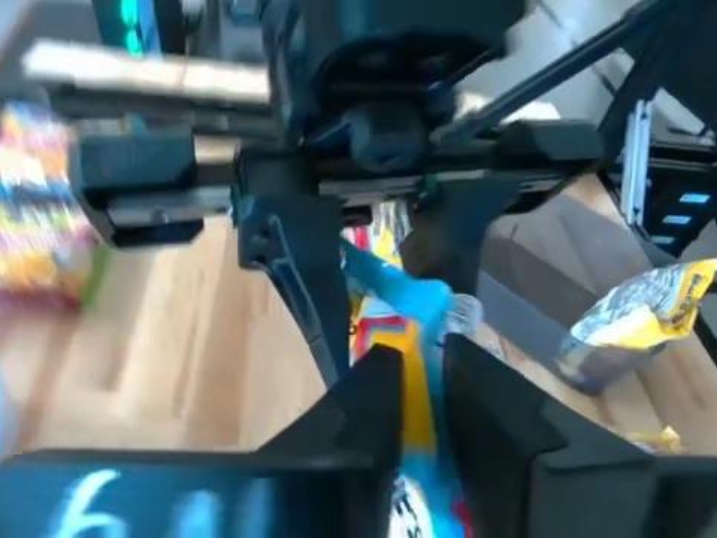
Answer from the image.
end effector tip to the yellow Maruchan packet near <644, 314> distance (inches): 12
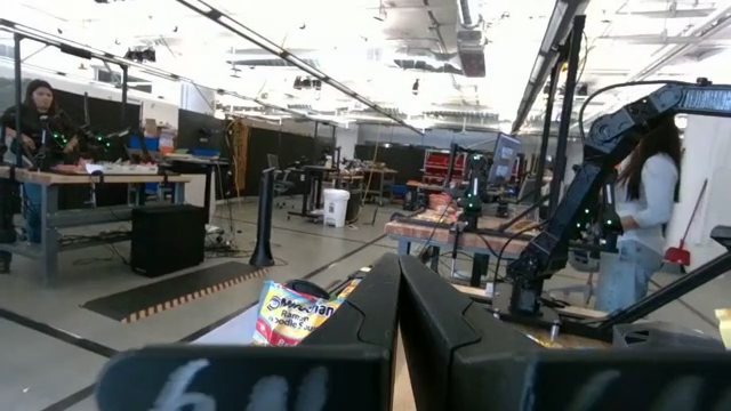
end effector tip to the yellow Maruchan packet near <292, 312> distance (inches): 15
